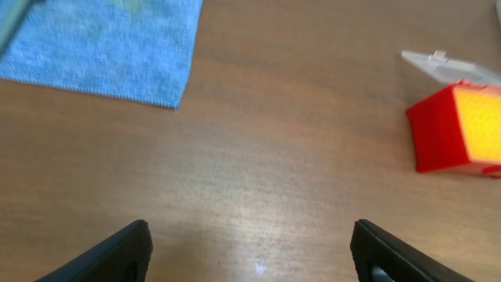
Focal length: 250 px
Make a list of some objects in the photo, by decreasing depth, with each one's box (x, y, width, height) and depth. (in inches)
- blue cloth: [0, 0, 203, 108], 10.0 in
- red and yellow box: [406, 82, 95, 96], 9.5 in

